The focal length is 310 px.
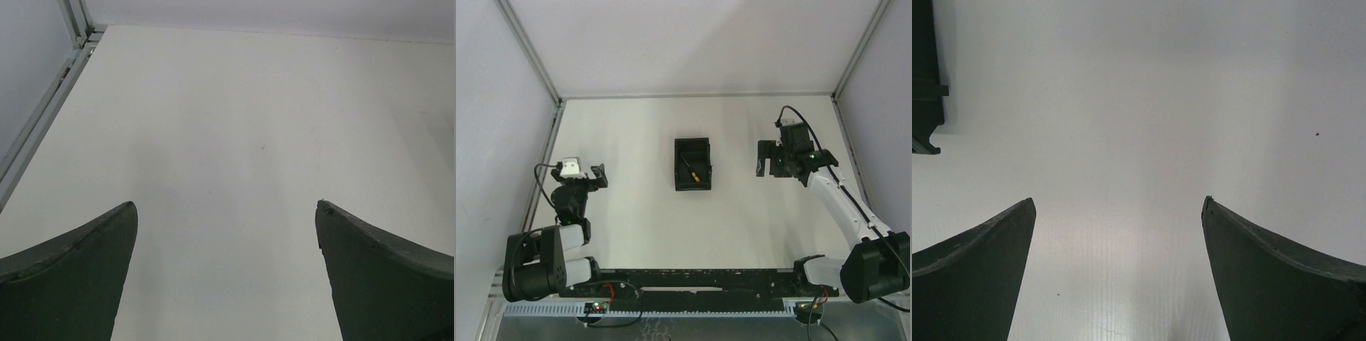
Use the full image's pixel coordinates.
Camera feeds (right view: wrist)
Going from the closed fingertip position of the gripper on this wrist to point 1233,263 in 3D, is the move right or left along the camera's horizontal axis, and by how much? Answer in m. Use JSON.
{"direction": "right", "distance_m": 0.044}

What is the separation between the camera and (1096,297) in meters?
0.32

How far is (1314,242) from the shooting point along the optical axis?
29.1 cm

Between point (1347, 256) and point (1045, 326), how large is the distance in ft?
1.02

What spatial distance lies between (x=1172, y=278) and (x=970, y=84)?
269 mm

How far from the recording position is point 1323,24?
0.25 m

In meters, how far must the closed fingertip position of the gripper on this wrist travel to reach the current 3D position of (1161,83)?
0.15

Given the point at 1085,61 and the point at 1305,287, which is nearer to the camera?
the point at 1305,287

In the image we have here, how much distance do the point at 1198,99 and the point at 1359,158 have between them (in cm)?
14.7

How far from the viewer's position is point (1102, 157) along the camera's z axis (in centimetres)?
28.4

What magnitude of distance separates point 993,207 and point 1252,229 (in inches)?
10.59

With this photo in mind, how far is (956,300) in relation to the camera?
0.249 feet

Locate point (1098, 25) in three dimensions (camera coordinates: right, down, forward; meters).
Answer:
(-0.035, -0.124, 0.260)

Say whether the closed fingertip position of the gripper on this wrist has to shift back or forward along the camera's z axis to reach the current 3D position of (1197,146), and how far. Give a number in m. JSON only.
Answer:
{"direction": "forward", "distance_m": 0.128}

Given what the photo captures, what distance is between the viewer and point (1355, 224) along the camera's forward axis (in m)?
0.28

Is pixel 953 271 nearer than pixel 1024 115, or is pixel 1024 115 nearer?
pixel 953 271

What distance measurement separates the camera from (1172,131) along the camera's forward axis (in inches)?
10.84

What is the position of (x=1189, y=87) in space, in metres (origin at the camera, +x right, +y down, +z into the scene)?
(0.043, -0.072, 0.267)

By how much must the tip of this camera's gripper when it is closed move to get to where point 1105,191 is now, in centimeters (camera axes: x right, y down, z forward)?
(-2.2, 0.3, 14.2)

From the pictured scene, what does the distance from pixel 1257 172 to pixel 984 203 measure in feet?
0.87

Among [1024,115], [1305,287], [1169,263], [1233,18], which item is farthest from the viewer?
[1169,263]

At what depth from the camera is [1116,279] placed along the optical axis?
310mm

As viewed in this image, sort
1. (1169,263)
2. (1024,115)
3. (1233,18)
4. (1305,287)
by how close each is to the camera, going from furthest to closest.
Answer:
(1169,263), (1024,115), (1233,18), (1305,287)

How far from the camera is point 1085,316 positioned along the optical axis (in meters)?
0.32

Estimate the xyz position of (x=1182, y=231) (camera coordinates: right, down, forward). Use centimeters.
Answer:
(4.1, 5.8, 29.5)

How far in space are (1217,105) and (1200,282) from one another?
172 millimetres

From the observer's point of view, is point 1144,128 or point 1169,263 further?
point 1169,263
